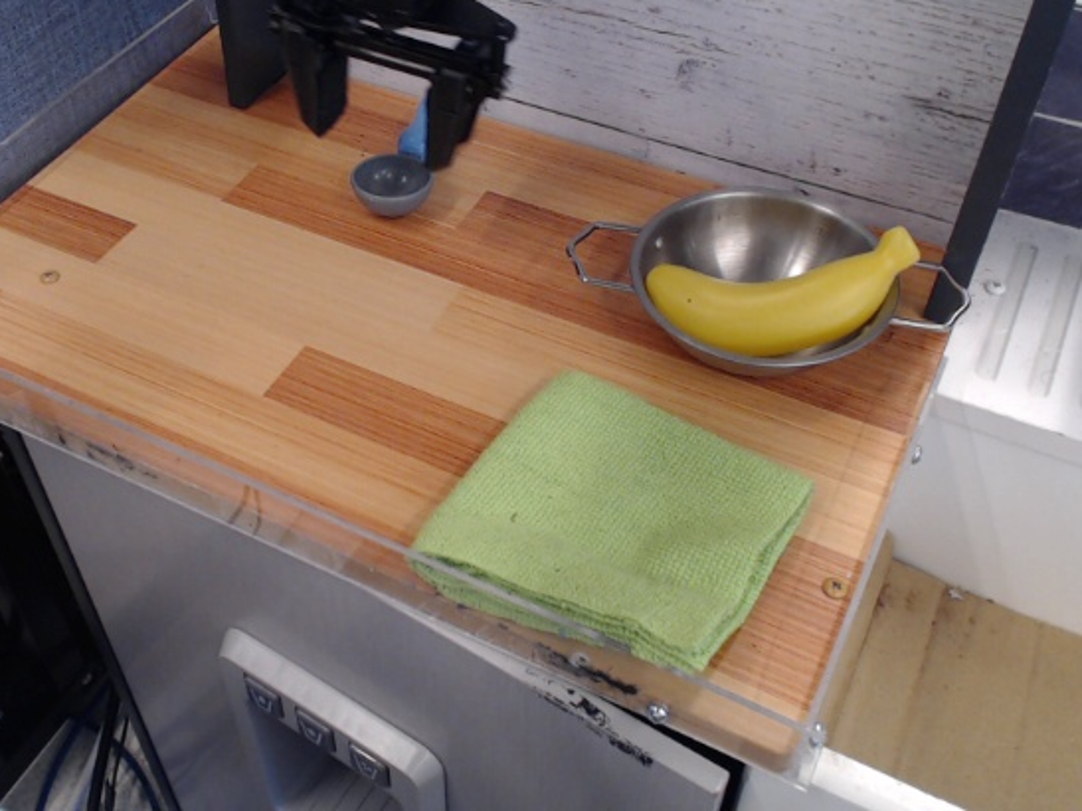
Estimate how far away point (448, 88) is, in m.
0.460
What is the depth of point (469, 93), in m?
0.464
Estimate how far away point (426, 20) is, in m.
0.452
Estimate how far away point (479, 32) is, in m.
0.448
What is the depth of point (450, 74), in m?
0.456
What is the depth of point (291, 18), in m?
0.473
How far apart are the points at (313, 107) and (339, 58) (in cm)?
2.4
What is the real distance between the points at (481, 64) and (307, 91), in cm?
7.5
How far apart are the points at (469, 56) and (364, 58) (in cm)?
4.7
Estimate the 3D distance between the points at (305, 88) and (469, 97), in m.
0.071
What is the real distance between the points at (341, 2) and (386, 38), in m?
0.025
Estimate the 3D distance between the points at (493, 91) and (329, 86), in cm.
7.6
